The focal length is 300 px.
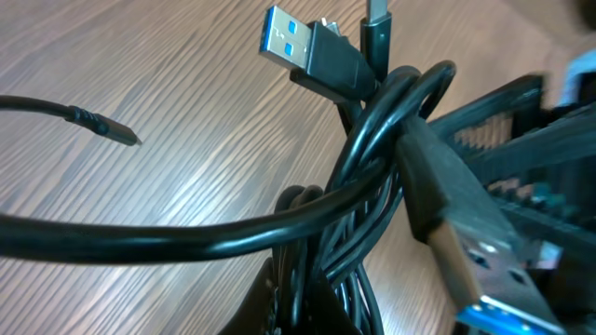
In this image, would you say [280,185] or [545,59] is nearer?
[280,185]

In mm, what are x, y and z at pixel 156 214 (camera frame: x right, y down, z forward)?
(-150, 49, 319)

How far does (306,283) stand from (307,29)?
82 mm

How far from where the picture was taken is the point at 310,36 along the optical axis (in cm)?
10.4

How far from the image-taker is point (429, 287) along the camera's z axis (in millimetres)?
384

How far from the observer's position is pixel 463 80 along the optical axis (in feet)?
1.67

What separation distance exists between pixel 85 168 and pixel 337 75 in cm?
31.2

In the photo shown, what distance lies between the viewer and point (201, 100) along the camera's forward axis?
369 millimetres

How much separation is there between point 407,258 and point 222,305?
0.762ft

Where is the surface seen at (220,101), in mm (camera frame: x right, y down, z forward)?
(-98, -82, 375)

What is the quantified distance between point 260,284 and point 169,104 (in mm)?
331

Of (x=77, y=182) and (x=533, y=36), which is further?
(x=533, y=36)

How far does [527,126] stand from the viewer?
0.18m

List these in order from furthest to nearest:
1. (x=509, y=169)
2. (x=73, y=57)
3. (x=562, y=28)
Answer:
(x=562, y=28)
(x=73, y=57)
(x=509, y=169)

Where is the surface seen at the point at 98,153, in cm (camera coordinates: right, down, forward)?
(-21.3, -1.6, 31.9)

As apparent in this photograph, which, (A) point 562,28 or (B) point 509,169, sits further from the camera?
(A) point 562,28

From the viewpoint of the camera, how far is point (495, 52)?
0.56 m

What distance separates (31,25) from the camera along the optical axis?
33.8cm

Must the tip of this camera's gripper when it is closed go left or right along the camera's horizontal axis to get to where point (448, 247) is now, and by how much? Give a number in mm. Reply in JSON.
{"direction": "right", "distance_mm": 36}

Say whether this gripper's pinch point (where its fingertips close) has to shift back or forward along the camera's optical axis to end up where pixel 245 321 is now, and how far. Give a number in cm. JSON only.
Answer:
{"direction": "back", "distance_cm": 3.5}

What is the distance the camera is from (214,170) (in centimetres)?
34.9

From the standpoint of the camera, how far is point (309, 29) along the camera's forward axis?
0.10 metres

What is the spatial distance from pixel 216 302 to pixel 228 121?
0.20 meters

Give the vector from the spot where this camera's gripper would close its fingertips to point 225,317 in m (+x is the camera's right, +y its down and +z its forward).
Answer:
(-0.074, 0.120, 0.214)

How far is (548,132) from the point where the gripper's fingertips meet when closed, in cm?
10.1

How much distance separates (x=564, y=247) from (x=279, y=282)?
109 mm

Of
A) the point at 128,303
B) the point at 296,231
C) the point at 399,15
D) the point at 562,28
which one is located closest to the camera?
the point at 296,231
